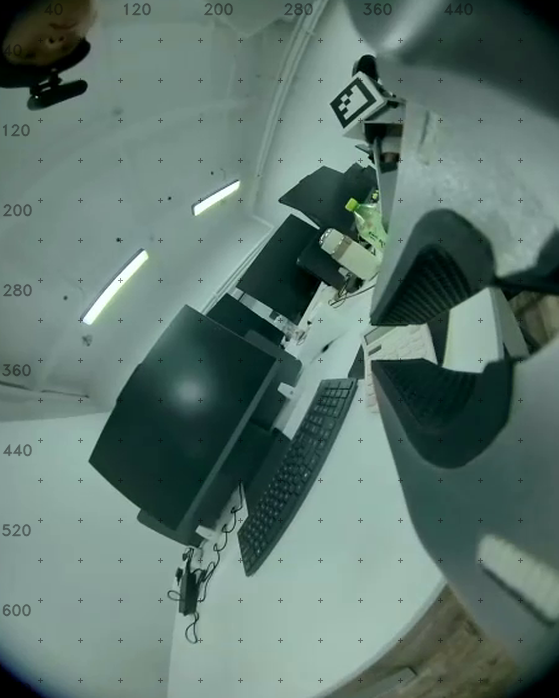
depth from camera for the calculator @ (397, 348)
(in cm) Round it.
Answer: 24
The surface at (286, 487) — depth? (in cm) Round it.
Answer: 30
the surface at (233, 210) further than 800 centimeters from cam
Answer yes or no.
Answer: no
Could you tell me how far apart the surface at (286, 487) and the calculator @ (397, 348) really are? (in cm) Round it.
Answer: 30
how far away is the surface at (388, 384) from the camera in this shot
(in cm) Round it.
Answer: 8
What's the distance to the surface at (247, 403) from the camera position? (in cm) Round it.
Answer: 44
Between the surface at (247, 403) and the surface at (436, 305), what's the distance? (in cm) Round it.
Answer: 42
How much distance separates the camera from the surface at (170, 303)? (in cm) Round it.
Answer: 285
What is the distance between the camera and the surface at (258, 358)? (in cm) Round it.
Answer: 47
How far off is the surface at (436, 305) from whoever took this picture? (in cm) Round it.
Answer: 8
